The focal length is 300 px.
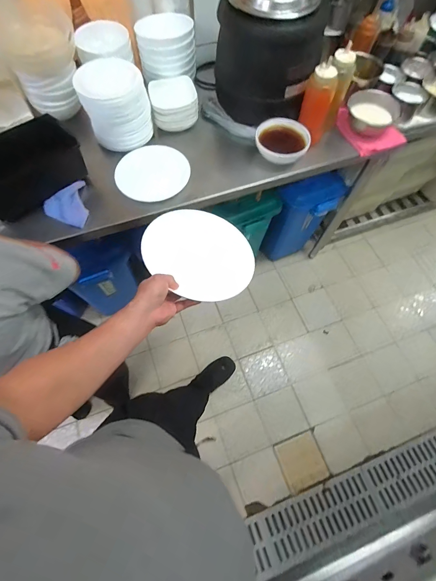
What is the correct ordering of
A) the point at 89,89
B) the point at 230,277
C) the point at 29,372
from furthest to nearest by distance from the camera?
the point at 89,89, the point at 230,277, the point at 29,372

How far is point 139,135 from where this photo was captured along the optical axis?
38.58 inches

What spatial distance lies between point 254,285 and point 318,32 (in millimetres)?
1225

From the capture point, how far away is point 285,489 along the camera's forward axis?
146.1 cm

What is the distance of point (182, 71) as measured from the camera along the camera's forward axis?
3.451 ft

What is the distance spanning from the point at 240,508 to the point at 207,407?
1.495 feet

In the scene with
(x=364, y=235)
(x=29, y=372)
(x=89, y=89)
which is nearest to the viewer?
(x=29, y=372)

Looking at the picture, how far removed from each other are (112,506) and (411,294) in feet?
6.939

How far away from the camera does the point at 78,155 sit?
0.862 meters

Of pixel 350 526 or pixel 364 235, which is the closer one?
pixel 350 526

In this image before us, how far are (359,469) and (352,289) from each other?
93.2 centimetres

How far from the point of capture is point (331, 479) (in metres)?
1.509

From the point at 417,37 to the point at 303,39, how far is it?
589mm

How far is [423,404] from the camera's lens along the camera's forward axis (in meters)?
1.660

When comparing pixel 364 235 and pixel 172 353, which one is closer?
pixel 172 353

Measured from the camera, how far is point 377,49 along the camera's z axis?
1.113 m

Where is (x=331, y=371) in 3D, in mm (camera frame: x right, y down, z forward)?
(618, 438, 1674)

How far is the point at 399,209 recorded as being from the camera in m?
2.047

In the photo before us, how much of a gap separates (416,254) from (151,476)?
2.317 meters

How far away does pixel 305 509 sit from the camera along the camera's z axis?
1445 millimetres

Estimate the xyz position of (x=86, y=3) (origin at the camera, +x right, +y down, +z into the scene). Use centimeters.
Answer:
(-45.7, -100.1, 98.5)

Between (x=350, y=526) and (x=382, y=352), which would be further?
(x=382, y=352)

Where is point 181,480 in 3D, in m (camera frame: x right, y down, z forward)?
(-0.053, 0.271, 0.442)
